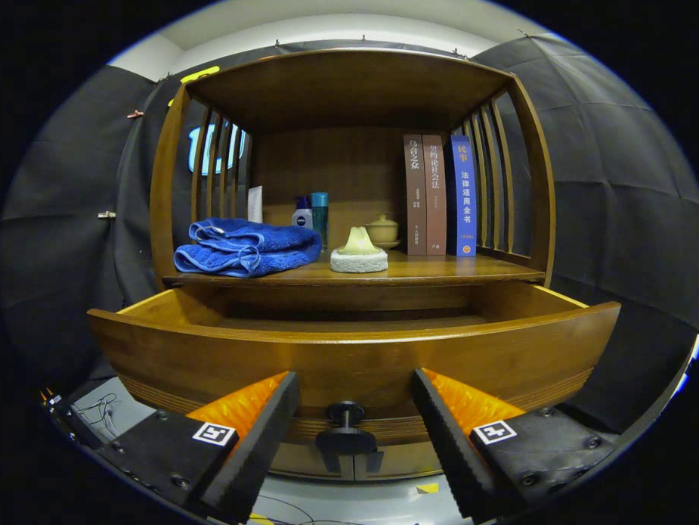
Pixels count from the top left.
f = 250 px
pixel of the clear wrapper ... Not in view.
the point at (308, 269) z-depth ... 32.4 centimeters.
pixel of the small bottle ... (302, 212)
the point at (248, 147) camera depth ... 54.0 centimeters.
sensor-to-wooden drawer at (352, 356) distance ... 13.2 centimeters.
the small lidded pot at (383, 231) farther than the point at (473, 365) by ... 36.5 centimeters.
